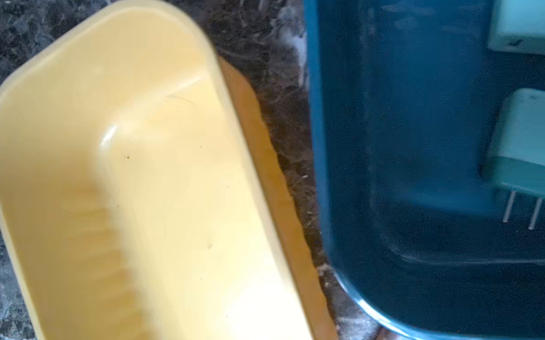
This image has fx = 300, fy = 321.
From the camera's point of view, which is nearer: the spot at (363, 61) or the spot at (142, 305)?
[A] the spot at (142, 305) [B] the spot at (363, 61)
[B] the spot at (363, 61)
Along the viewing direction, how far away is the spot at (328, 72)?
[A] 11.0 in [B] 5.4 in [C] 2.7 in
[B] 5.4 in
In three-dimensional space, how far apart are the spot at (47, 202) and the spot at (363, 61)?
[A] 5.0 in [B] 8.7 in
[B] 8.7 in
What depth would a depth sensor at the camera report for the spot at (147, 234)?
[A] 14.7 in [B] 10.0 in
[B] 10.0 in
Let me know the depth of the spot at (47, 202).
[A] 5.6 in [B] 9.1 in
[B] 9.1 in
